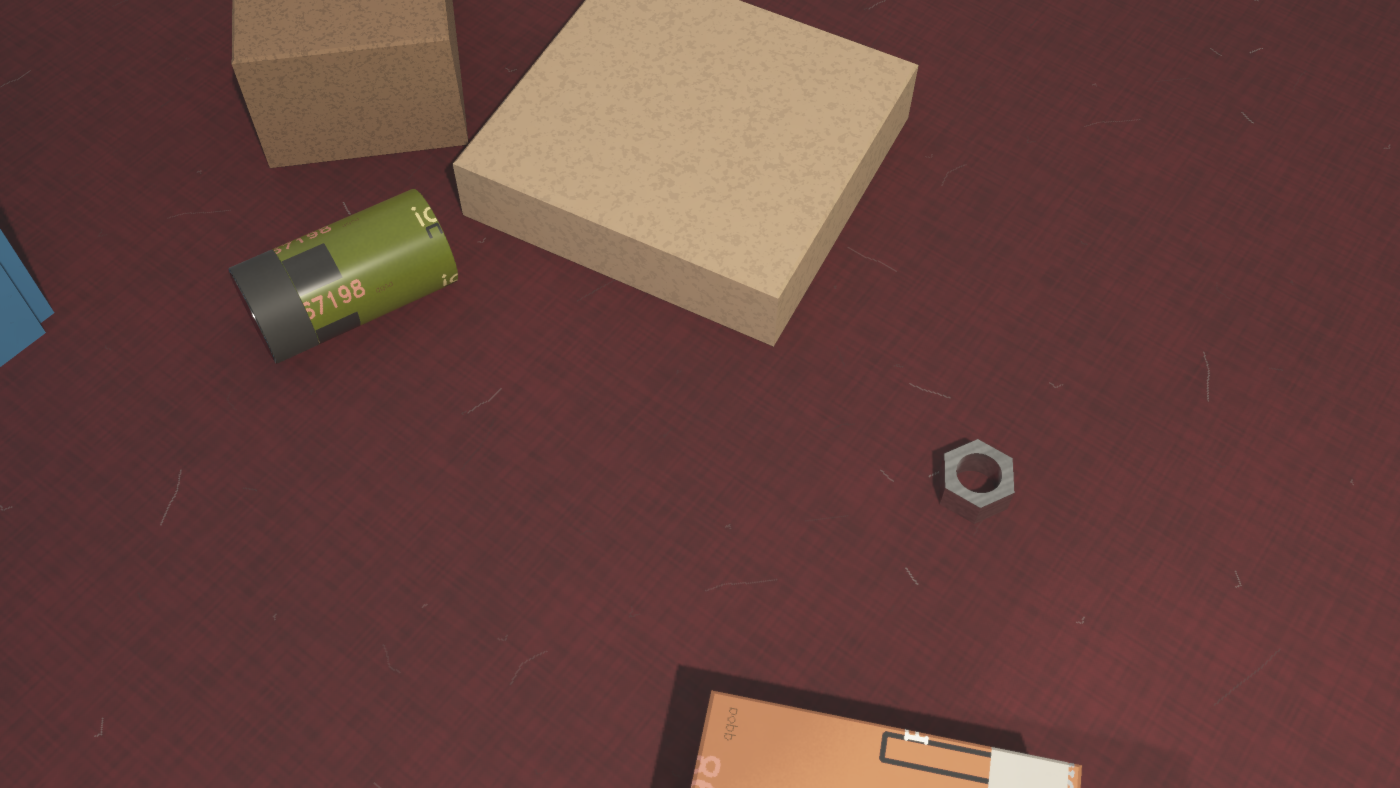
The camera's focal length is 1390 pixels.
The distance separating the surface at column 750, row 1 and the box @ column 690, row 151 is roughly 8.6 cm.
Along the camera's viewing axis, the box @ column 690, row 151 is 36.2 cm out.
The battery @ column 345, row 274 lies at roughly 33.8 cm from the camera.
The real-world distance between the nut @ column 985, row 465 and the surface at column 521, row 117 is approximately 15.0 cm.
